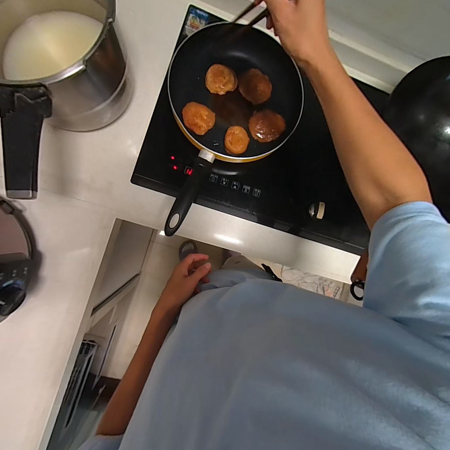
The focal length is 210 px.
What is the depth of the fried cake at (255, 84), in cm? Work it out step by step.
Opposite edges: (245, 72), (266, 101)
Actual span: about 8.2 cm
Span in pixels = sqrt((266 - 245)^2 + (101 - 72)^2) = 36 px
Depth = focal length * actual span / span in pixels = 210 * 8.2 / 36 = 47.8 cm
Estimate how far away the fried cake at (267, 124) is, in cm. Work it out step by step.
Opposite edges: (248, 126), (285, 126)
Actual span: about 8.7 cm
Span in pixels = 285 - 248 = 37 px
Depth = focal length * actual span / span in pixels = 210 * 8.7 / 37 = 49.4 cm
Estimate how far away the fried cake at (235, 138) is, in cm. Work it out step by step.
Opposite edges: (236, 125), (236, 155)
Actual span: about 6.7 cm
Span in pixels = 155 - 125 = 30 px
Depth = focal length * actual span / span in pixels = 210 * 6.7 / 30 = 46.9 cm
